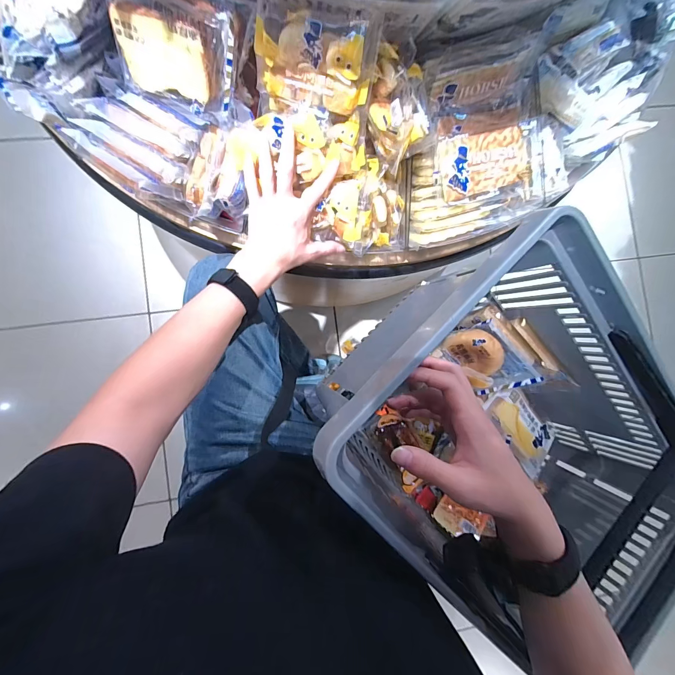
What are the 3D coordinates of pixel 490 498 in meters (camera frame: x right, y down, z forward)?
(0.115, 0.121, 0.245)

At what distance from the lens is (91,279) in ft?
4.273

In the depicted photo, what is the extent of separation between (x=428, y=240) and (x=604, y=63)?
1.248 feet

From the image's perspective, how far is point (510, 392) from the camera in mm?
520

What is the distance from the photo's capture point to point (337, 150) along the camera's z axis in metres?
0.410

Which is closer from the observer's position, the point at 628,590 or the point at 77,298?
the point at 628,590

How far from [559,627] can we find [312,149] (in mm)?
531

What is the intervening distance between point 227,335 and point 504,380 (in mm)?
375

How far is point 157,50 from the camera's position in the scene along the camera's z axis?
0.378 metres

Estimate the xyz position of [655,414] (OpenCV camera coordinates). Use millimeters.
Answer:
(385, 94, 396)

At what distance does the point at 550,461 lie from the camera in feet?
1.912

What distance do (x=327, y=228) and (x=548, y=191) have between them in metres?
0.376

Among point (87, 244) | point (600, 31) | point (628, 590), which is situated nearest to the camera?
point (628, 590)

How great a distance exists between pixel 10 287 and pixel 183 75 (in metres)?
1.216

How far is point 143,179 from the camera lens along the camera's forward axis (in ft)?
1.385

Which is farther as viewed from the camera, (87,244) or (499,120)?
(87,244)

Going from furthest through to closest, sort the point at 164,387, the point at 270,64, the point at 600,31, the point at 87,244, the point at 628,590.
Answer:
the point at 87,244, the point at 600,31, the point at 628,590, the point at 270,64, the point at 164,387

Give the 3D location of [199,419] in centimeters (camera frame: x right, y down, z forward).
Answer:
(-20.2, 11.9, 47.8)

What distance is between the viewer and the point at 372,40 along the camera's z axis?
33.6 centimetres

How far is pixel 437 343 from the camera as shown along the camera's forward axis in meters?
0.262

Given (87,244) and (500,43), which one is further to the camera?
(87,244)

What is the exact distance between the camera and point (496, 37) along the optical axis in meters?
0.411

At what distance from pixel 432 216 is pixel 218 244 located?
0.353 meters
